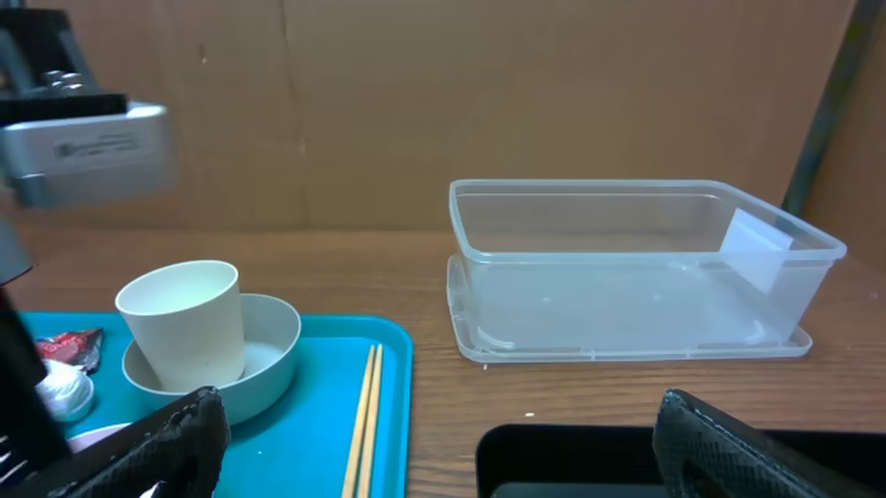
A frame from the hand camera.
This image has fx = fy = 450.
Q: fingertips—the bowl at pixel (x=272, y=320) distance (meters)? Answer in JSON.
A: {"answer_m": 0.318}
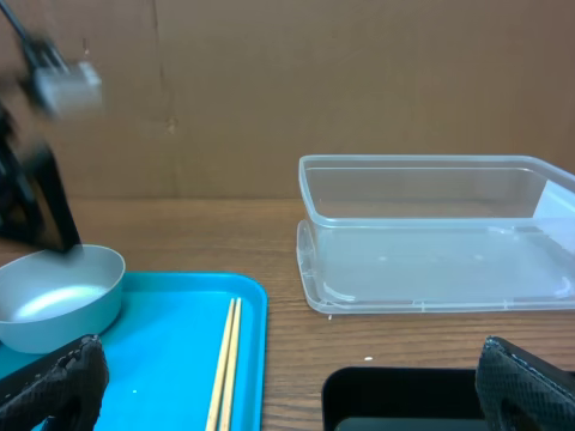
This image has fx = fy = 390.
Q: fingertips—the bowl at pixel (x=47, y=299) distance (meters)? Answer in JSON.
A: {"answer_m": 0.383}
